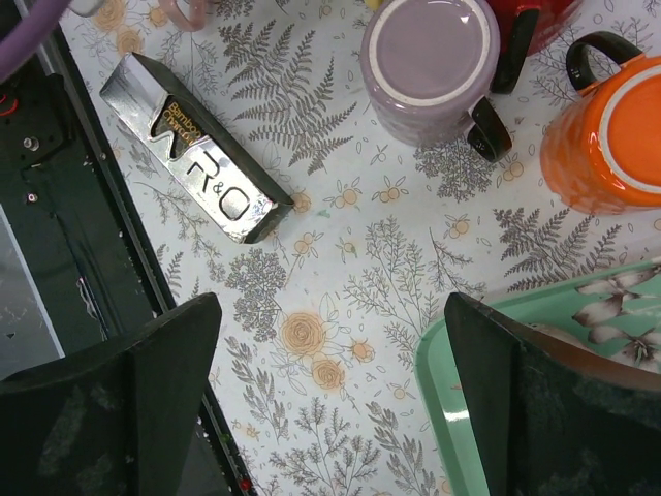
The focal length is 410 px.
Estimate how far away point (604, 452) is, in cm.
6.3
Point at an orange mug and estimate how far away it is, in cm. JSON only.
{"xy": [600, 154], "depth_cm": 22.4}
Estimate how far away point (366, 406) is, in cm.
35.3
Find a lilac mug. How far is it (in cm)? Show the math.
Location: (430, 52)
Edge pixels: (366, 89), (492, 75)
Span in pixels = √((492 − 366)² + (89 − 75)²) = 127 px
Real span ≈ 7.4 cm
Depth = focal length × real span / span in pixels = 410 × 7.4 / 127 = 23.9 cm
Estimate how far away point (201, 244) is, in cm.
37.8
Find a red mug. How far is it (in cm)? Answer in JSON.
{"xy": [529, 23], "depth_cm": 24.0}
